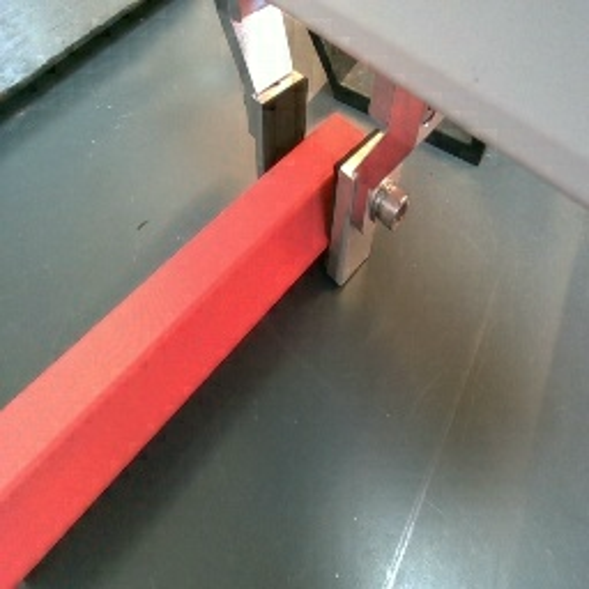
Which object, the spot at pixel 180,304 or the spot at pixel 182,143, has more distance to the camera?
The spot at pixel 182,143
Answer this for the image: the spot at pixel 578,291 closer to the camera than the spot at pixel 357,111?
Yes
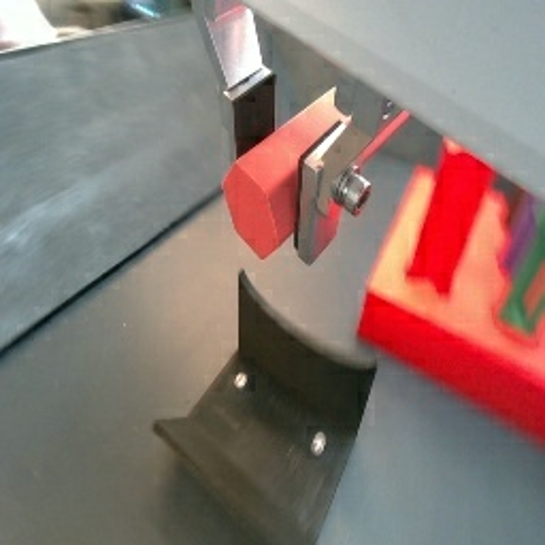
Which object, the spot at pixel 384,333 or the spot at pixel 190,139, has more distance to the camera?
The spot at pixel 190,139
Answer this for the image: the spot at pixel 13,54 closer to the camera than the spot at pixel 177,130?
Yes
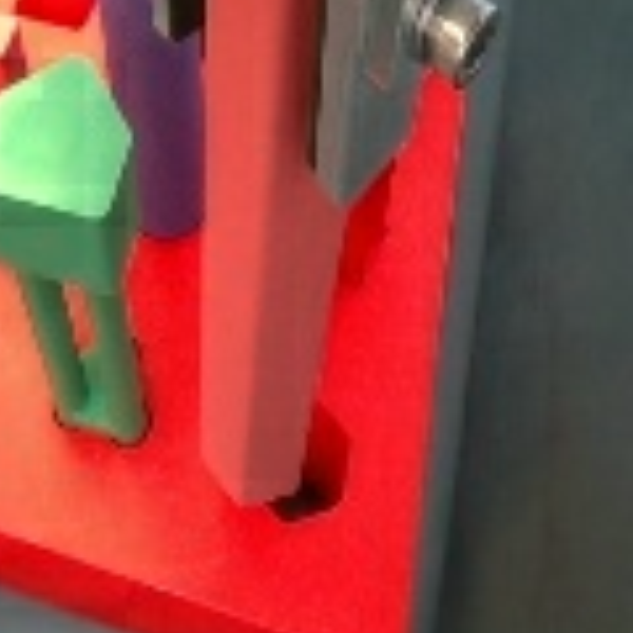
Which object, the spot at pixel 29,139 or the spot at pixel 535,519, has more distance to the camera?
The spot at pixel 535,519
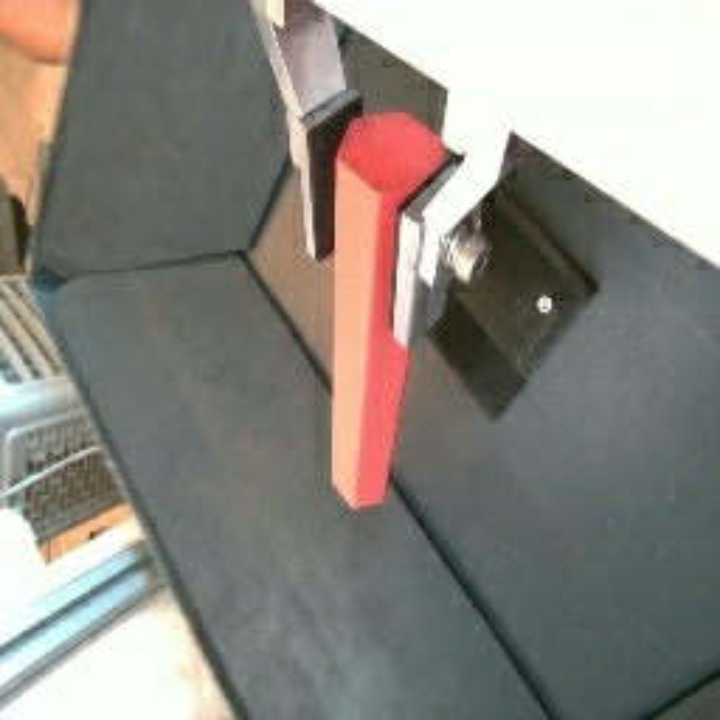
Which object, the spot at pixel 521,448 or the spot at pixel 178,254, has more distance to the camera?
The spot at pixel 178,254
